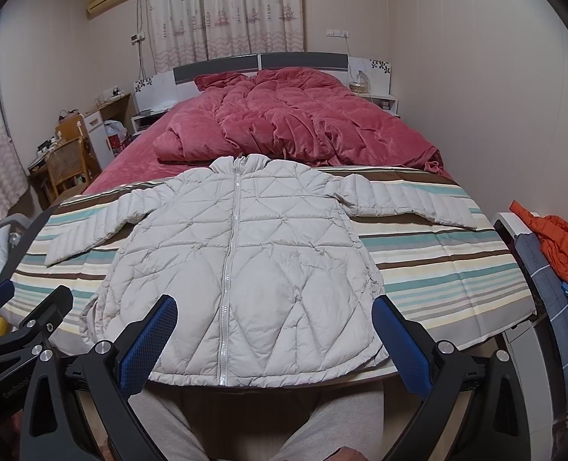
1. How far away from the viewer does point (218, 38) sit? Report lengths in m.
Looks like 1.813 metres.
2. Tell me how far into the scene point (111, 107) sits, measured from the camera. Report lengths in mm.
1893 millimetres from the camera.
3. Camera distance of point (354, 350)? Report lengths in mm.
About 283 millimetres from the camera.
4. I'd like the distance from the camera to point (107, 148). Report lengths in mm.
About 1872 millimetres.
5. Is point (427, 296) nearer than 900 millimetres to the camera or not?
yes
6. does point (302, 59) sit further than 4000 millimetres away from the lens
no
